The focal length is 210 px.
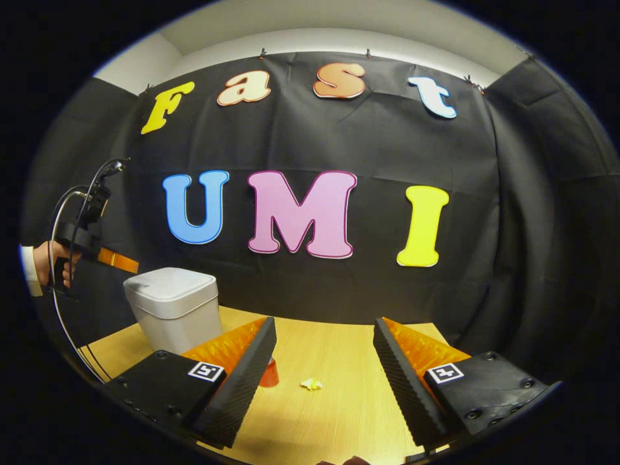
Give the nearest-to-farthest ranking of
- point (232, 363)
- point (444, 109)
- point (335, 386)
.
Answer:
1. point (232, 363)
2. point (335, 386)
3. point (444, 109)

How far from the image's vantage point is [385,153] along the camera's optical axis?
58.3 centimetres

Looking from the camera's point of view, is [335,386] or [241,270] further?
[241,270]

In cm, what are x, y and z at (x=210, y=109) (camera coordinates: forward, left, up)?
(63.5, 41.4, 57.5)

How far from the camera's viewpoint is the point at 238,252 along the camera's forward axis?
705 millimetres

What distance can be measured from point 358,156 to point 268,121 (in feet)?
1.127

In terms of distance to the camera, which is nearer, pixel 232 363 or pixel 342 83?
pixel 232 363

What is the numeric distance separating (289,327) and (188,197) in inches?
25.12

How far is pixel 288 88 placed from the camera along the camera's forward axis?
58.6cm

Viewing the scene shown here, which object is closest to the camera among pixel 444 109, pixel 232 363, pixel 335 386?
pixel 232 363

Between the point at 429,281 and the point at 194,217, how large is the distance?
34.99 inches

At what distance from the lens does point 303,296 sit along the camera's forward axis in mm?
692

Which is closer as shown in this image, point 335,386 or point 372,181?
point 335,386

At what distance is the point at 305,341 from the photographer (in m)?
0.543

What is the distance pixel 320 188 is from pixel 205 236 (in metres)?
0.449

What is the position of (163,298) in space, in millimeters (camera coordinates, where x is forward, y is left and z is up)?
(303, 282, -140)

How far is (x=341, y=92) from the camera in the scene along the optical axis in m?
0.561

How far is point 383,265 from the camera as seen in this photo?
63.6cm

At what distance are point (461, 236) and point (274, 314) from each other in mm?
760

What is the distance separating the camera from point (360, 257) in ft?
2.112

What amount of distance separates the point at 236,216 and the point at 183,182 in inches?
10.33

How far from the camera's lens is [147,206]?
63.4cm

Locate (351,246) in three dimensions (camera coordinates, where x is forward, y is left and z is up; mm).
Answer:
(642, -129, -49)
